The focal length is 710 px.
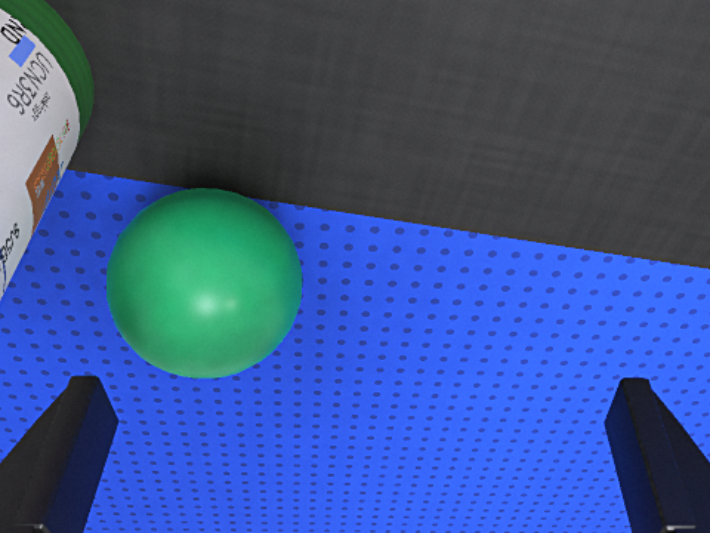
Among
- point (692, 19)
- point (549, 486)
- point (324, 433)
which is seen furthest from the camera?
point (549, 486)

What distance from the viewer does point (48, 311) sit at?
266mm

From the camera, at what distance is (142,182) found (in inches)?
8.86

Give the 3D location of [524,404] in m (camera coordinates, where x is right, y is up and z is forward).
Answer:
(0.075, -0.061, 0.309)

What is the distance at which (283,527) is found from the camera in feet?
1.267

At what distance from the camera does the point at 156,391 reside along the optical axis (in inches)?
11.83

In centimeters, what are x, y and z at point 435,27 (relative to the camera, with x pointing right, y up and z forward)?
(2.2, 6.4, 18.8)

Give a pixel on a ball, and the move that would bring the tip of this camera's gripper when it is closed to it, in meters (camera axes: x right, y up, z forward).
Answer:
(204, 283), offset (-0.041, 0.023, 0.040)

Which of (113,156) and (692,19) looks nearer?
(692,19)

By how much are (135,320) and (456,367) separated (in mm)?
143

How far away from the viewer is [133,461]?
0.338 metres

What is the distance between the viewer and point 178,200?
200 mm

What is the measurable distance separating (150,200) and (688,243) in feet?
0.602

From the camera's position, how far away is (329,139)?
0.213 m

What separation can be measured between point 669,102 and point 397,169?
83mm

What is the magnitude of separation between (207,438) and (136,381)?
0.049 metres

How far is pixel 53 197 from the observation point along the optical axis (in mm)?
229

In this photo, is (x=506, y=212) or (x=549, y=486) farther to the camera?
(x=549, y=486)
